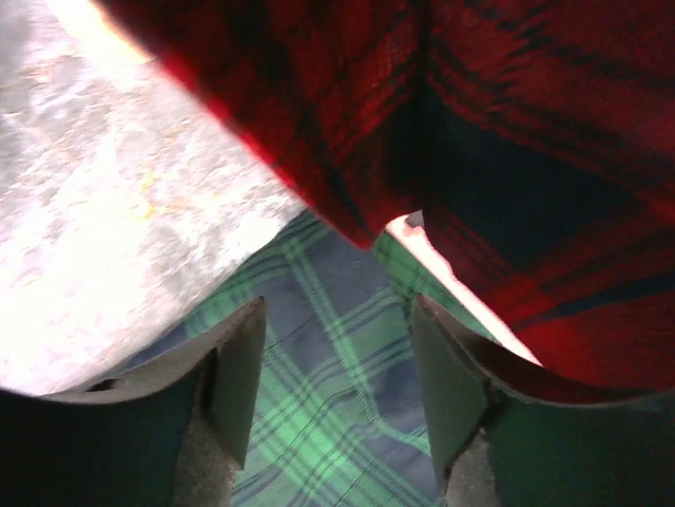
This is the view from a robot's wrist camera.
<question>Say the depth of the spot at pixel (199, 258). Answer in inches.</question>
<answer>Around 8.8 in.</answer>
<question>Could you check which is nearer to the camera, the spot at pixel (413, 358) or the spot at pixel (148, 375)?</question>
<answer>That's the spot at pixel (148, 375).</answer>
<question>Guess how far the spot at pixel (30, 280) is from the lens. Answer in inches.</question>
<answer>Around 9.0 in.</answer>
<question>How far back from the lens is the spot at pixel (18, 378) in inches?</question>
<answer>Its depth is about 9.6 in.</answer>
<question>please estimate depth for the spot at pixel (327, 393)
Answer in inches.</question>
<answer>About 9.4 in.</answer>
